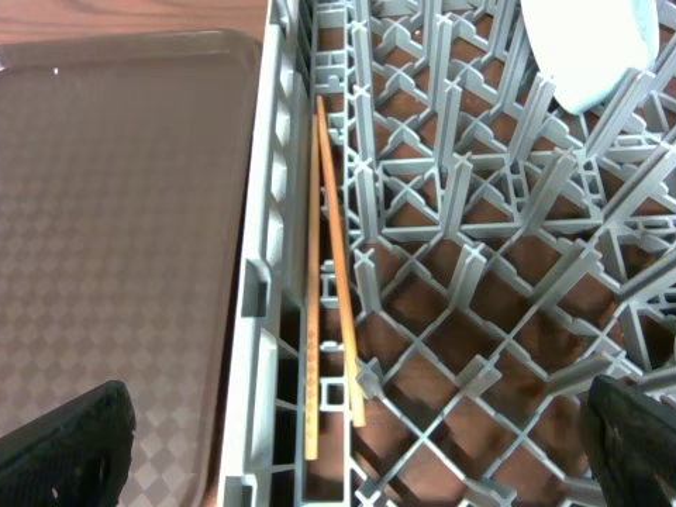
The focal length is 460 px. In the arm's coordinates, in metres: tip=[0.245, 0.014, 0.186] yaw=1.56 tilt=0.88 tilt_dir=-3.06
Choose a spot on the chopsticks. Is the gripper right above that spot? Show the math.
Chopsticks: at (314, 268)
Where the gripper would land: (386, 451)
Gap right in the picture ≈ -0.043 m
Gap up in the picture ≈ 0.111 m
Picture right, in the arm's axes = (cos(yaw), sin(yaw)) = (cos(1.56), sin(1.56)) = (0.011, 1.000)
Picture up, in the arm's axes = (-sin(yaw), cos(yaw)) = (-1.000, 0.011)
Move = gap right * picture right + gap up * picture up = -0.043 * (0.011, 1.000) + 0.111 * (-1.000, 0.011) = (-0.111, -0.042) m
Goal = tip + move = (0.245, 0.014) + (-0.111, -0.042) = (0.134, -0.028) m
Length of the move = sqrt((-0.111)^2 + (-0.042)^2) = 0.119 m
Lined up (within 0.02 m)? 0.119 >= 0.02, so no
